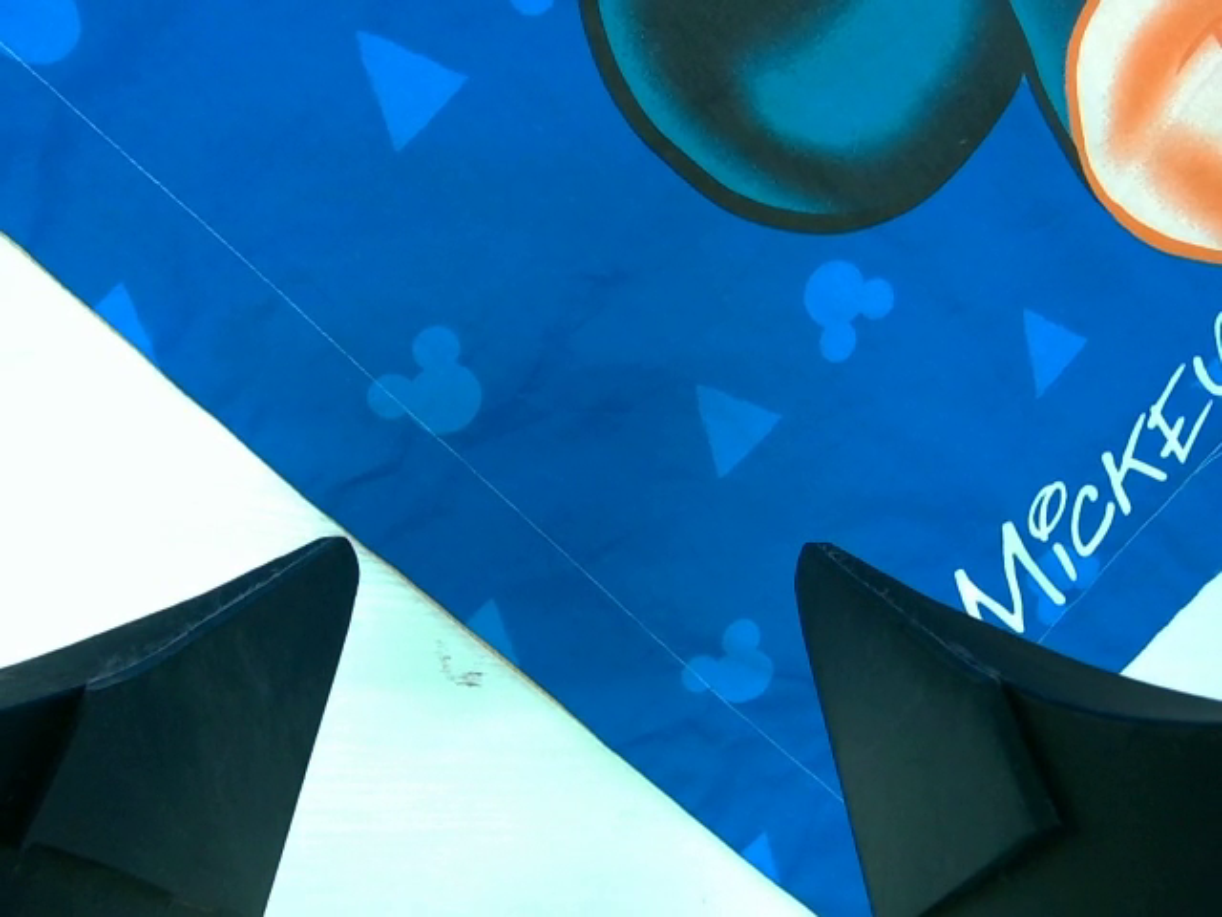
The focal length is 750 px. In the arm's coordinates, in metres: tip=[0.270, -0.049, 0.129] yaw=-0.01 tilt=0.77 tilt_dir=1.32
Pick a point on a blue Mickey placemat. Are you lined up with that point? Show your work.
Blue Mickey placemat: pixel (632, 342)
Spot straight below the gripper: (512, 473)
Gap right in the picture ≈ 0.042 m
Gap up in the picture ≈ 0.045 m
Picture right, in the arm's axes = (cos(yaw), sin(yaw)) = (cos(-0.01), sin(-0.01)) = (1.000, -0.010)
Picture up, in the arm's axes = (-sin(yaw), cos(yaw)) = (0.010, 1.000)
Move = gap right * picture right + gap up * picture up = 0.042 * (1.000, -0.010) + 0.045 * (0.010, 1.000) = (0.042, 0.045) m
New position = tip + move = (0.270, -0.049) + (0.042, 0.045) = (0.312, -0.004) m
Length of the move = sqrt(0.042^2 + 0.045^2) = 0.062 m
Lined up (within 0.02 m)? 0.062 >= 0.02, so no
